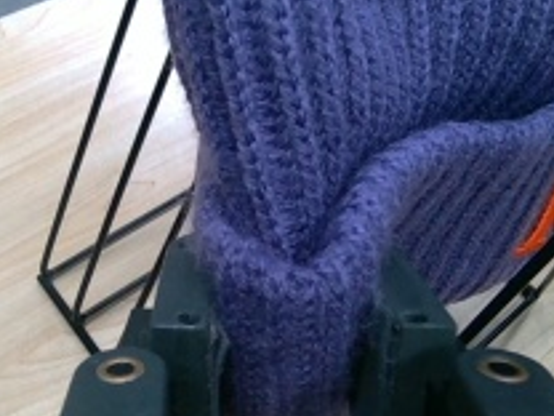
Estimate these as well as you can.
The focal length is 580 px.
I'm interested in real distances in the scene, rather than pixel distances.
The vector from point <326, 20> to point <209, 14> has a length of 1.4 centimeters.
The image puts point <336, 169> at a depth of 8.0 centimeters.
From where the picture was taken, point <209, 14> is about 6.9 centimeters away.
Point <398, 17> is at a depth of 8.2 centimeters.
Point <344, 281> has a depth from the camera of 7.6 centimeters.
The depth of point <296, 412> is 8.4 centimeters.
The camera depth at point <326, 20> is 7.2 centimeters.
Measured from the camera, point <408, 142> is 8.7 centimeters away.
